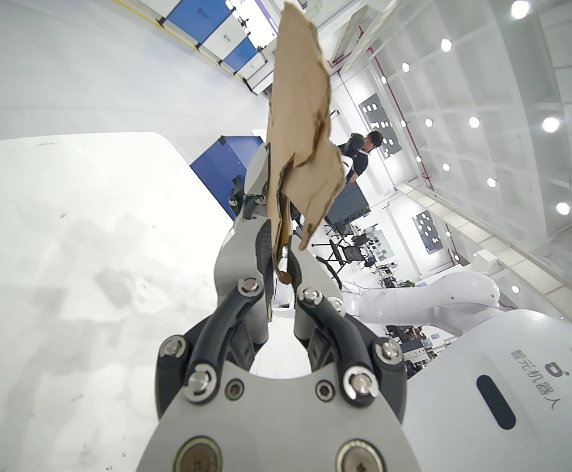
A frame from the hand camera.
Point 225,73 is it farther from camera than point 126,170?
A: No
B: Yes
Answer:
B
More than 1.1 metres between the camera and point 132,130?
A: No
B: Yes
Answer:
B
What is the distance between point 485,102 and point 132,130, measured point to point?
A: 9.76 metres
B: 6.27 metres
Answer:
B
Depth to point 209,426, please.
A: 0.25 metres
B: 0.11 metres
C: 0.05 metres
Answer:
C
